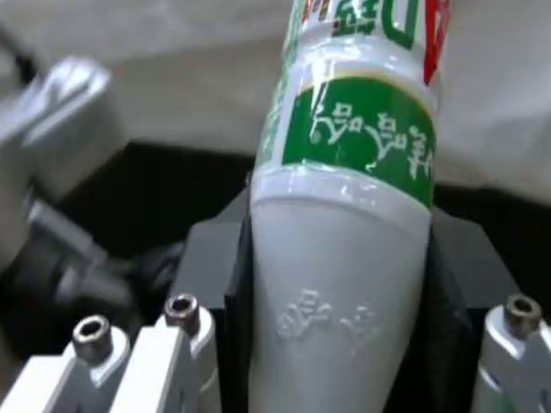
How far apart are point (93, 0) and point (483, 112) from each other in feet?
1.424

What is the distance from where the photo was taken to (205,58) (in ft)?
1.624

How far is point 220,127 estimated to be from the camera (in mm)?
530

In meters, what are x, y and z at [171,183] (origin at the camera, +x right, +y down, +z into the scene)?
(-0.135, -0.022, 0.577)

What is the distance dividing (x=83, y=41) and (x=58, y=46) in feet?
0.096

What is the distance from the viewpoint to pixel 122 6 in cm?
47.3

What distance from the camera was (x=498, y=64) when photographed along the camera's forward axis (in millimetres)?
485

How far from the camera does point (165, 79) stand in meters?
0.503

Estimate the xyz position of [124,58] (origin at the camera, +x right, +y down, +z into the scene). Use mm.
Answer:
(-164, -121, 491)

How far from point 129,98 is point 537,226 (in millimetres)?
523

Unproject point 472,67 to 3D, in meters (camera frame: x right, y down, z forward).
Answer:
(0.223, -0.118, 0.486)

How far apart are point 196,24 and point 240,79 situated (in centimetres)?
6.4

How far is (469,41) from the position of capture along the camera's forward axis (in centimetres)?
48.4

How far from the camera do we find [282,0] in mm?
467

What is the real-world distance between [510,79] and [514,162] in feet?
0.232

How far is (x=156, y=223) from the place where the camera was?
591 millimetres

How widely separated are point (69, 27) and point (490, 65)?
0.464 metres

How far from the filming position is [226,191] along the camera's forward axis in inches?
22.70
